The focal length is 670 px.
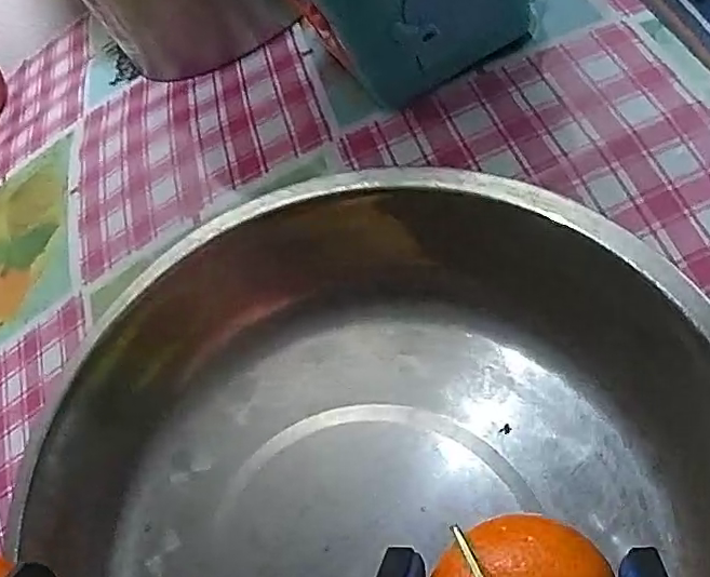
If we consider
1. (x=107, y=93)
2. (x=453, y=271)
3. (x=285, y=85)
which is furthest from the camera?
(x=107, y=93)

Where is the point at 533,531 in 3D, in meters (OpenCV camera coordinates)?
(0.030, 0.042, 0.107)

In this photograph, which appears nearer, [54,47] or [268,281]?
[268,281]

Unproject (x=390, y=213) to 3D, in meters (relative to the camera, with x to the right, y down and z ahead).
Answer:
(0.010, -0.022, 0.192)

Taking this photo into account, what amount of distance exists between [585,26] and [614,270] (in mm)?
136

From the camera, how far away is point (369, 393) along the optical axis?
0.20m

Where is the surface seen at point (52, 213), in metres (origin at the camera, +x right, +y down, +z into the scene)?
(-0.153, -0.042, 0.309)

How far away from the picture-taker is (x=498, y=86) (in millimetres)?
239

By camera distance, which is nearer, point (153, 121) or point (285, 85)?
point (285, 85)

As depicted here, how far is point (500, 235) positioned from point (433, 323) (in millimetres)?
36

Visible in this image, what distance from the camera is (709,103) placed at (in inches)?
7.99

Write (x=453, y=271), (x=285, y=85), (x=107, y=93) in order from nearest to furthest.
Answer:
(x=453, y=271) → (x=285, y=85) → (x=107, y=93)

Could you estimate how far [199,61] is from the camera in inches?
12.12

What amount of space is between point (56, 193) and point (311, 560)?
232mm

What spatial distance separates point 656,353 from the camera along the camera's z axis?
151mm

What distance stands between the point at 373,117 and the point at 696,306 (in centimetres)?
15.3

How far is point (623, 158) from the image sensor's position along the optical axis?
0.20 metres

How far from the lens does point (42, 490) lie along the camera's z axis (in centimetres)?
19.8

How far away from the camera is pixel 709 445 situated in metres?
0.14

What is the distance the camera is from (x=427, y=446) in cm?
18.4

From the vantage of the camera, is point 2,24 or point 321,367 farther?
point 2,24

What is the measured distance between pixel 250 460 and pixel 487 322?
86 millimetres

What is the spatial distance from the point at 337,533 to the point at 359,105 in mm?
163
